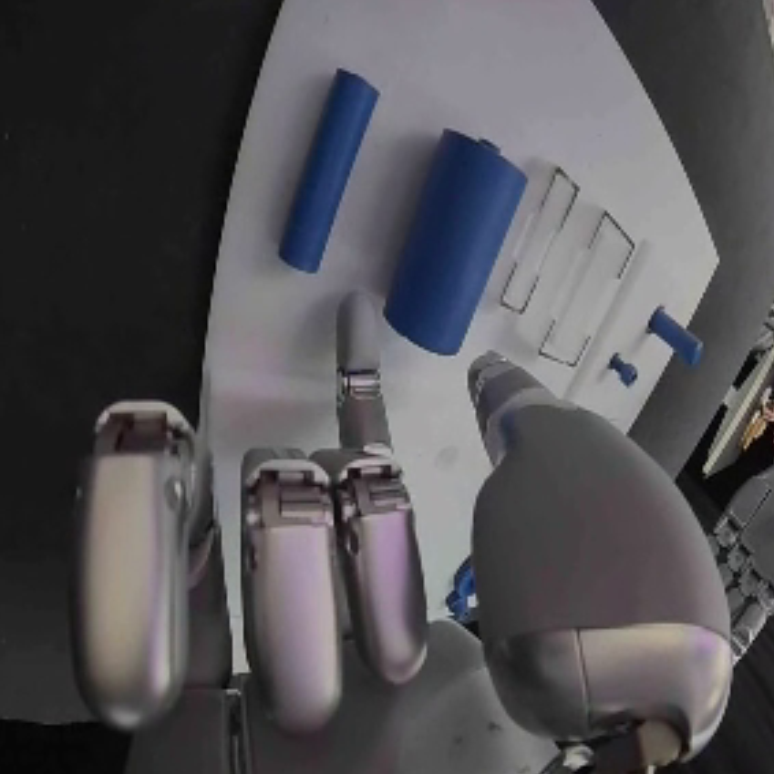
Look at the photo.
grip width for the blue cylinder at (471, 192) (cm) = 2.9
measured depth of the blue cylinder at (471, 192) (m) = 0.108
